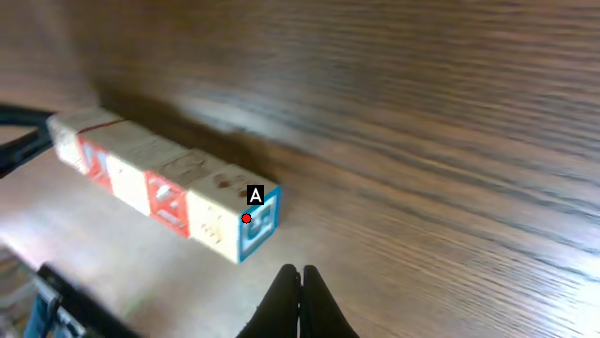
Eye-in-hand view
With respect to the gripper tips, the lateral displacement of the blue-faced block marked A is 0.022 meters to the left.
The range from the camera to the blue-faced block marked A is 0.128 meters.
